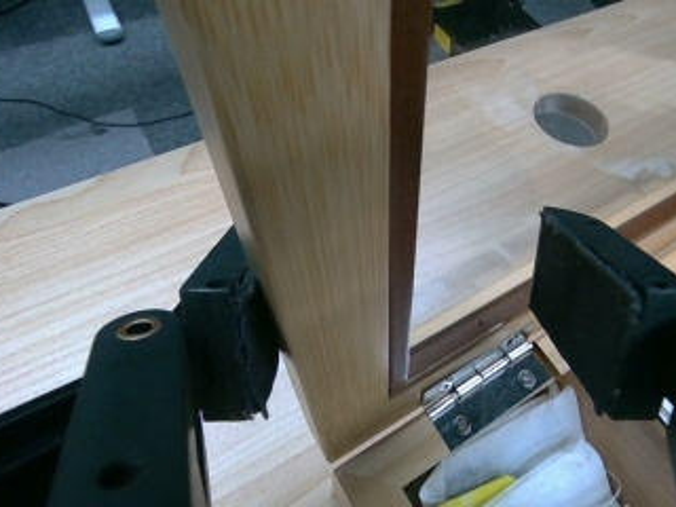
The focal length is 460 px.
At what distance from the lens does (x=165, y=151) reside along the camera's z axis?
1.15 meters

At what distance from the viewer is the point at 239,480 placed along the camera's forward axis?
176mm

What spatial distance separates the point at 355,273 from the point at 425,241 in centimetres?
16.5

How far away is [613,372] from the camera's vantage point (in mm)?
69

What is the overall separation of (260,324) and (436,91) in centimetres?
25.7

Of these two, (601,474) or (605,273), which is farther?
(601,474)

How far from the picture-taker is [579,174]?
26.1 cm

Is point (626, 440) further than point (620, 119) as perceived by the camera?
No

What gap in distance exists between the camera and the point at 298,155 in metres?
0.06

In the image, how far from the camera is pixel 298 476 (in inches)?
6.96

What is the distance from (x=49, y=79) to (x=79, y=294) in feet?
4.28

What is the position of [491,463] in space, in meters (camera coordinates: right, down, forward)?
(0.046, 0.063, 0.134)

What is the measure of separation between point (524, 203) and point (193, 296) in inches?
8.58

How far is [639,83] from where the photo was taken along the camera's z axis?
308mm

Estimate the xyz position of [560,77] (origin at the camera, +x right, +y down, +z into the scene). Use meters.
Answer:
(0.157, -0.125, 0.309)

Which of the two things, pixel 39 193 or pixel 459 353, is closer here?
pixel 459 353

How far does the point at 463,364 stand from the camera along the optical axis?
4.83 inches

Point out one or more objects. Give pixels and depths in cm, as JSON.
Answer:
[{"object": "lid", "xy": [305, 212], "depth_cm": 6.3}]
